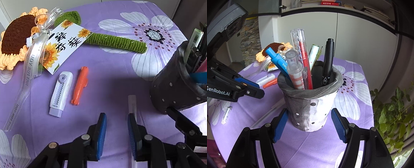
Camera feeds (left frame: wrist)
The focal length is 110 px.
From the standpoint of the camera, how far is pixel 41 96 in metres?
0.182

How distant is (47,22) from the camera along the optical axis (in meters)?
0.201

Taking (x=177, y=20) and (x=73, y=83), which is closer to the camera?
(x=73, y=83)

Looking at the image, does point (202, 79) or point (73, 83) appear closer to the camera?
point (202, 79)

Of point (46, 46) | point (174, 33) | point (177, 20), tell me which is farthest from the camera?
point (177, 20)

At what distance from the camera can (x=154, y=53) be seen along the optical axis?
0.664 feet

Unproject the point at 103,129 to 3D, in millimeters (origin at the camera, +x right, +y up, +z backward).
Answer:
(-1, -43, -97)

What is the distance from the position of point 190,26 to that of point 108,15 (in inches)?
26.12

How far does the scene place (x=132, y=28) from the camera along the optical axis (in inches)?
9.21

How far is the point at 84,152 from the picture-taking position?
0.063 metres

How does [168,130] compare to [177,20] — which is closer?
[168,130]

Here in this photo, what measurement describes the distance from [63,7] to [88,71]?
0.499 metres

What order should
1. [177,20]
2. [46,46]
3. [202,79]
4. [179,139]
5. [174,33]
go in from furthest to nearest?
1. [177,20]
2. [174,33]
3. [46,46]
4. [179,139]
5. [202,79]

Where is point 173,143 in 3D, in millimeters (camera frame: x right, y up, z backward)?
(111, -98, -131)

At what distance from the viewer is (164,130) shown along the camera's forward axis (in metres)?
0.142

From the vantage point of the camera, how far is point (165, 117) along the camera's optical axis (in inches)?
5.92

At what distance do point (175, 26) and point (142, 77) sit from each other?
220 millimetres

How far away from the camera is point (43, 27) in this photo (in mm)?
180

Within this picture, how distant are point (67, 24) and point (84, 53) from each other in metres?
0.082

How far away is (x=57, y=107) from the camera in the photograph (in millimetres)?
157

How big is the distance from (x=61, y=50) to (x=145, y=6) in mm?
316

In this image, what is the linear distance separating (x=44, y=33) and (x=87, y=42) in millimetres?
93

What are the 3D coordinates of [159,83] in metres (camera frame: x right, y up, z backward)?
(0.071, 0.001, -0.126)
